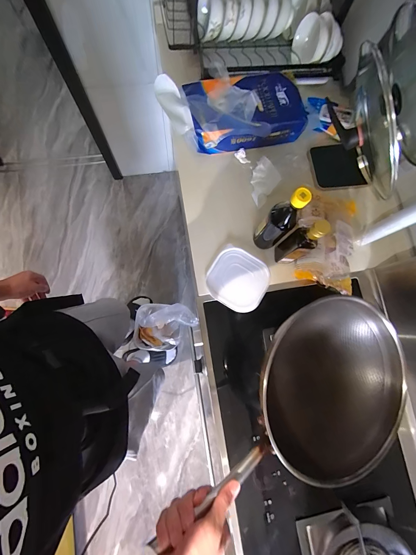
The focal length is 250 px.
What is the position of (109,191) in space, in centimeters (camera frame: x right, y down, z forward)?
(-64.0, -55.8, 164.6)

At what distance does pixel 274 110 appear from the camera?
2.229 feet

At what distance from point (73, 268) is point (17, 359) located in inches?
51.95

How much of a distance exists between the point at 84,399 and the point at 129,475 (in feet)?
4.247

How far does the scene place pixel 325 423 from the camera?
21.67 inches

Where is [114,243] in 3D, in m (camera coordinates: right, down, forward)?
(-0.568, -0.206, 1.531)

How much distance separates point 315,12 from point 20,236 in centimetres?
175.2

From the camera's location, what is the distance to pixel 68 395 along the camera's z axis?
369 mm

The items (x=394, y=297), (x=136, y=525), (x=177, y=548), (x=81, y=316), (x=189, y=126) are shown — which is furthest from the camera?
(x=136, y=525)

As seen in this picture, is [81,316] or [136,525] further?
[136,525]

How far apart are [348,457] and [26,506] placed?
0.530 metres

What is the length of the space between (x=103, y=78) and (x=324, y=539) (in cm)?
159.9

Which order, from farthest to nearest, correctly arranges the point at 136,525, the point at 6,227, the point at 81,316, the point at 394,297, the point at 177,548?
the point at 6,227 → the point at 136,525 → the point at 394,297 → the point at 81,316 → the point at 177,548

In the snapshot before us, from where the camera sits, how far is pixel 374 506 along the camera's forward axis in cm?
60.8

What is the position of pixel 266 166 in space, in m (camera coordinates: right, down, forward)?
(0.156, -0.296, 0.675)

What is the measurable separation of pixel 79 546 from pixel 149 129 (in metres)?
2.094

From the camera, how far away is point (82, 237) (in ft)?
5.026

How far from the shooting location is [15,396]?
0.923 ft

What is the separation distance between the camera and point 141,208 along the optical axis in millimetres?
1606

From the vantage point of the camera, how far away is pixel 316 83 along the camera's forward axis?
0.749 m

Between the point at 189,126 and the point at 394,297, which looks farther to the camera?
the point at 394,297

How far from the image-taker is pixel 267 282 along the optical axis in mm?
679

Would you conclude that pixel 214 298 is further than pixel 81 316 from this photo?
Yes
